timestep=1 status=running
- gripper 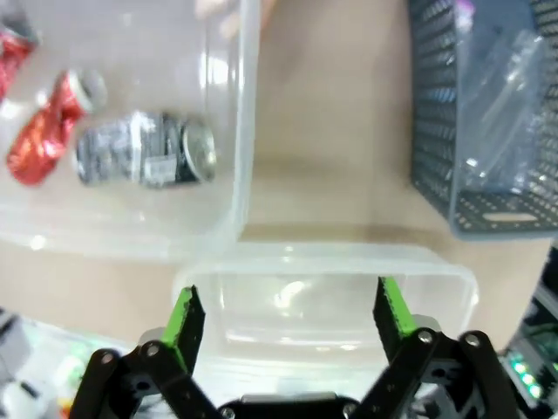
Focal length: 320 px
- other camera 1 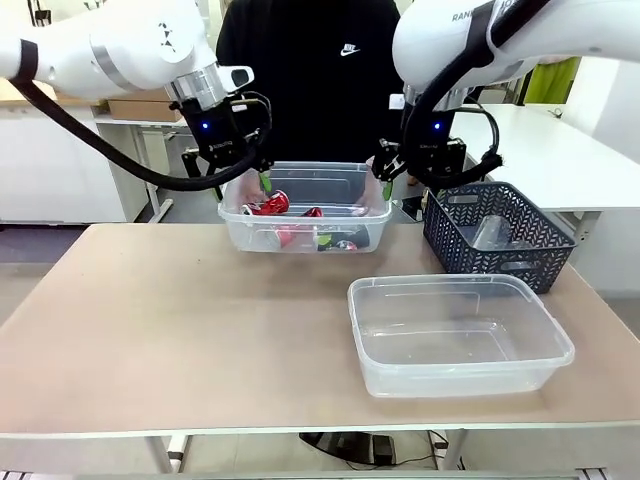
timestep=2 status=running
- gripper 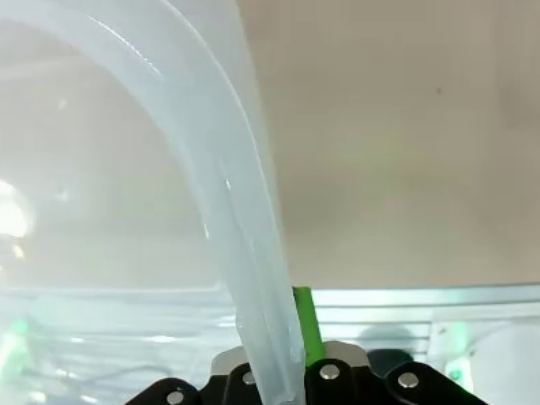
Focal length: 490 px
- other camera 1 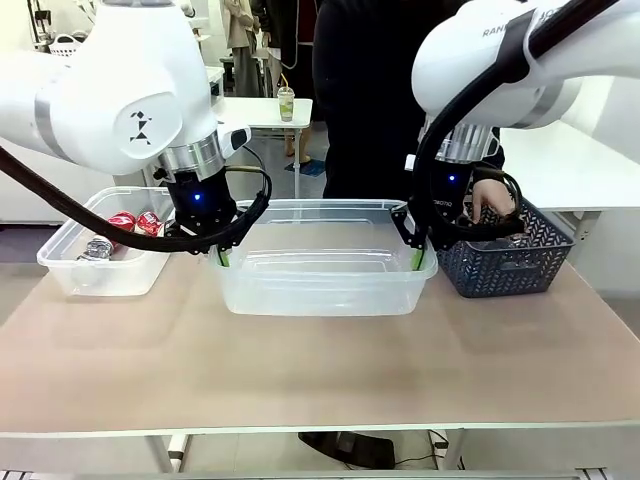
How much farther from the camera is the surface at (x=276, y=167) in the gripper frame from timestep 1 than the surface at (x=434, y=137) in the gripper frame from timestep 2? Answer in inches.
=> 2.1 inches
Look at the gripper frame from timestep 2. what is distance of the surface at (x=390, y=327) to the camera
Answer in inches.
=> ~22.4 inches
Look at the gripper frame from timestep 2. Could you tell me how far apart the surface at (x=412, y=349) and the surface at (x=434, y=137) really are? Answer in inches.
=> ~14.7 inches
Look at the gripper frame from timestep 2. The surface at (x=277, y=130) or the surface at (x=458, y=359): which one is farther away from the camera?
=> the surface at (x=458, y=359)
